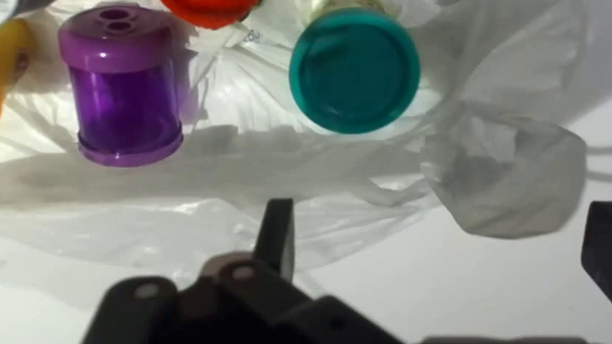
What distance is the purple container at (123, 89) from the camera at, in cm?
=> ~22.6 centimeters
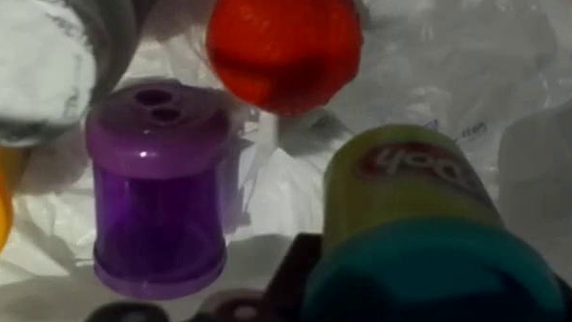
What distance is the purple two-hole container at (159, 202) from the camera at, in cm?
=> ~21.5 centimeters
